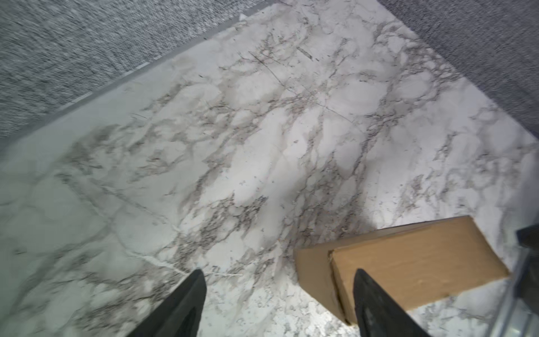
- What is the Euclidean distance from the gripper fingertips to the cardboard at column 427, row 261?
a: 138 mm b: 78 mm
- a
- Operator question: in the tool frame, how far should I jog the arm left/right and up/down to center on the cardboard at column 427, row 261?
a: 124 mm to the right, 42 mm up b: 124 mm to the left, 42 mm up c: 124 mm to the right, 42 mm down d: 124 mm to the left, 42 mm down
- c
